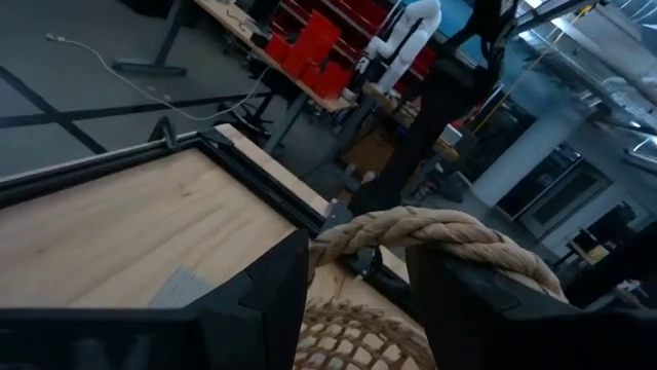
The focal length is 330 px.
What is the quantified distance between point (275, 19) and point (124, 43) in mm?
2153

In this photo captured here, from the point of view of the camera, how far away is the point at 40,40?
87.38 inches

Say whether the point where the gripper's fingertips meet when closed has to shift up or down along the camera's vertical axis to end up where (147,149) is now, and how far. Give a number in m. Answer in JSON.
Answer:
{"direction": "up", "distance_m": 0.084}

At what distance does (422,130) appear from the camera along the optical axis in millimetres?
532

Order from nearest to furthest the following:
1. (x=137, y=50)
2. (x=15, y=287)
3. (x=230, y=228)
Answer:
(x=15, y=287) < (x=230, y=228) < (x=137, y=50)

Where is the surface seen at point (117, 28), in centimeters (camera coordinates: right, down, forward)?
(-199.6, -149.7, 307.3)

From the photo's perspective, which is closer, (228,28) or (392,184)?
(392,184)

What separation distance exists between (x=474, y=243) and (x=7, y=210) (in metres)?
0.47

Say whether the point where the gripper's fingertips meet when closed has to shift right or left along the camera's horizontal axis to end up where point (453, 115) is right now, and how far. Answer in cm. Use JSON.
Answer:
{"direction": "right", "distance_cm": 17.4}

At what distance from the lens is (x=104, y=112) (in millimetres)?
2050

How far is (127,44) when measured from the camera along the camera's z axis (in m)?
2.94

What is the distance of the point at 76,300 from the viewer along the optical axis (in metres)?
0.33

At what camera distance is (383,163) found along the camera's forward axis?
251.5cm

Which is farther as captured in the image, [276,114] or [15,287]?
[276,114]

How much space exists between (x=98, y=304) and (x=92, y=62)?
108.92 inches

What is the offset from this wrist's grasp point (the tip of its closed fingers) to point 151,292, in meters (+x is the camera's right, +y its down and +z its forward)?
(-0.218, 0.101, 0.273)

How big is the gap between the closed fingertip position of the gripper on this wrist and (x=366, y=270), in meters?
0.57

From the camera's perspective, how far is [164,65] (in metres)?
2.95

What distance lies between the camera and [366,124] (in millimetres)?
2453

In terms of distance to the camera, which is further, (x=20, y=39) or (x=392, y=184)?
(x=20, y=39)

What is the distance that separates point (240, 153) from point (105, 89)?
2.10 meters

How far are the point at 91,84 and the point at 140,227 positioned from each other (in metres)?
2.32

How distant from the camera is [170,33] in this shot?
9.103ft

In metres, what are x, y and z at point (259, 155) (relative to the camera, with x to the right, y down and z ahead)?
(-0.172, -0.078, 0.799)

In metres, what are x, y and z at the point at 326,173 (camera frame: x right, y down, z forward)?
(-0.031, -0.122, 2.682)

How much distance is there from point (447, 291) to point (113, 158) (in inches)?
21.20

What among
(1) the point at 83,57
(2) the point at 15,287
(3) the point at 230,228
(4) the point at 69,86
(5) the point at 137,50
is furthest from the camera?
(5) the point at 137,50
